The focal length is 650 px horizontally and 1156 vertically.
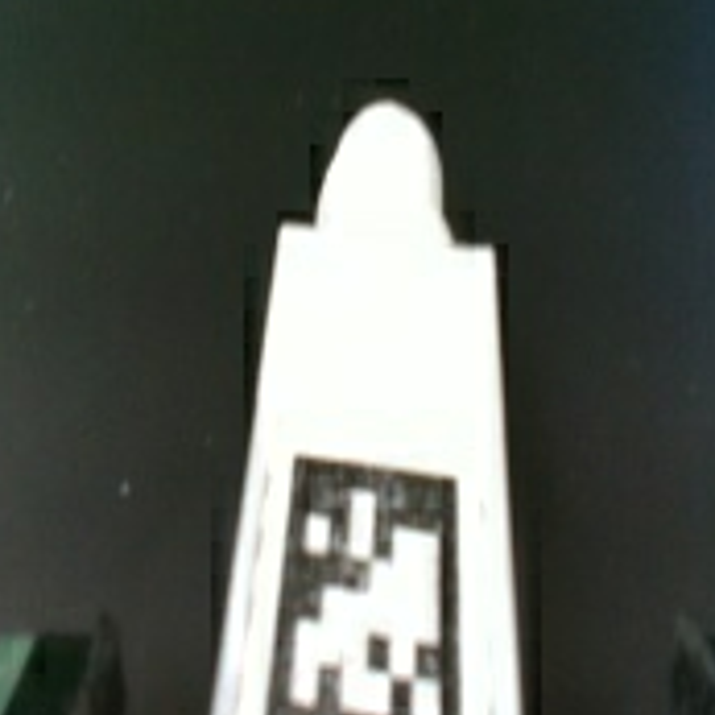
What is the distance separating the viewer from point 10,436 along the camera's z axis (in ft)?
0.38

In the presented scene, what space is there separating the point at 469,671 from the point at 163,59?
121 mm

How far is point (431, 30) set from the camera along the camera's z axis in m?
0.17

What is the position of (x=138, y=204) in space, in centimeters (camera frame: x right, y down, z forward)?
(-4.7, -1.8, 13.8)

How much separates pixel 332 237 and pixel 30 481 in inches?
2.32

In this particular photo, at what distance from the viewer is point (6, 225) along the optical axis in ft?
0.44

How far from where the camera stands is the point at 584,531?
112 mm

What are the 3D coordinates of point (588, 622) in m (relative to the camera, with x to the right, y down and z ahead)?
(0.037, 0.024, 0.106)

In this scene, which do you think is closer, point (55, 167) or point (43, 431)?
point (43, 431)

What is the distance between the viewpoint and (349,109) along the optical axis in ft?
0.50

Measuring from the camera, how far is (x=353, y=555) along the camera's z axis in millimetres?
74

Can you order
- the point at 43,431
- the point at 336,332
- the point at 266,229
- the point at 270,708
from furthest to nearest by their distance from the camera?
the point at 266,229 → the point at 43,431 → the point at 336,332 → the point at 270,708

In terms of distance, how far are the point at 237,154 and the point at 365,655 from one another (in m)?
0.09

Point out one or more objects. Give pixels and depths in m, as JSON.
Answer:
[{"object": "white tagged leg", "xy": [386, 460], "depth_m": 0.080}]

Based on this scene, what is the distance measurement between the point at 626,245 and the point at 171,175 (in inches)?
3.86

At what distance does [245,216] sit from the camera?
0.14 m

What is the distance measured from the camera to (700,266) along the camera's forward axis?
0.14 metres

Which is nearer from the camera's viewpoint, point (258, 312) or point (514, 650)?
point (514, 650)
